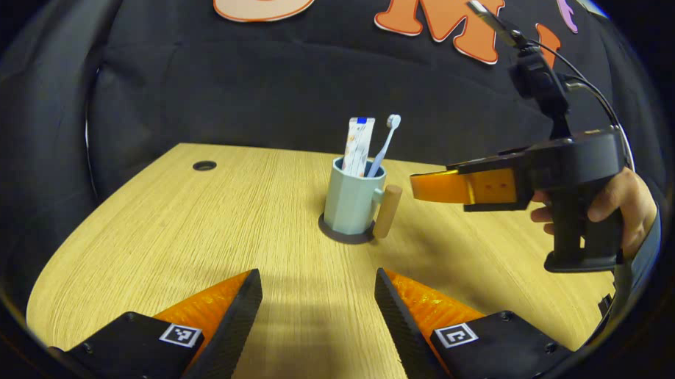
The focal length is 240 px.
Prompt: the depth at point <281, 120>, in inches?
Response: Estimated at 22.9in.

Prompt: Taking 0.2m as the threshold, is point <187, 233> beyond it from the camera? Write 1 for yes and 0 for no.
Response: 1

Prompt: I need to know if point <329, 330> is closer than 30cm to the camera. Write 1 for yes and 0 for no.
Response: 1

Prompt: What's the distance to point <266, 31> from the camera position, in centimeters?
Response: It's about 42.2cm away.

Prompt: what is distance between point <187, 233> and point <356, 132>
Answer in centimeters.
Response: It comes to 29.0cm.

